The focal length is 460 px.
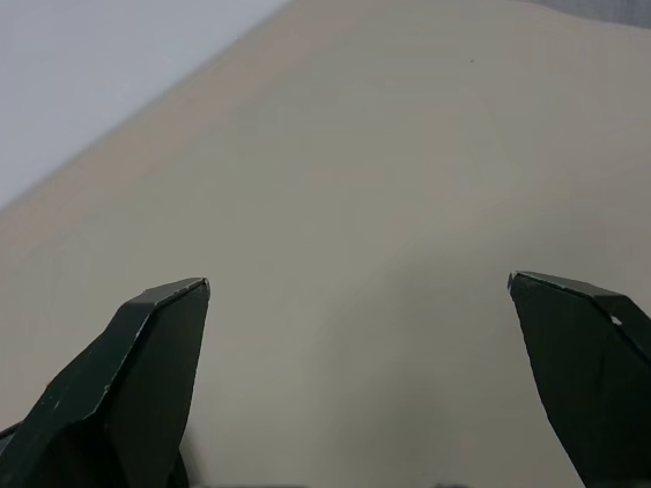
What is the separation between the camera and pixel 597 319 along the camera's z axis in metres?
0.075

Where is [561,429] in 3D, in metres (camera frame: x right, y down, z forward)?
(0.042, 0.034, 0.084)

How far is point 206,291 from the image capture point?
0.328ft

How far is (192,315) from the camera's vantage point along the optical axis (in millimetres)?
90

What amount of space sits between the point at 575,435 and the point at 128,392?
73 millimetres

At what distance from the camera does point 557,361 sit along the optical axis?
0.279 ft

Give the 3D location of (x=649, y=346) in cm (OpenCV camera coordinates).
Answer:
(4.7, 1.5, 6.8)

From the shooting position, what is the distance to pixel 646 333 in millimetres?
70

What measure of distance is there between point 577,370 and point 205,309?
0.238ft

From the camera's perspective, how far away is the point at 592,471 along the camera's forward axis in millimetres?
76

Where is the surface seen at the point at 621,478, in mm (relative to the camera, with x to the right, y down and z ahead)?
(44, 35, 70)

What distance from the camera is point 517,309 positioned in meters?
0.101

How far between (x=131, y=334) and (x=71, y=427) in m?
0.016

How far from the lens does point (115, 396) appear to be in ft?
0.193

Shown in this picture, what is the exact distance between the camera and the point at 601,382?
0.073 m
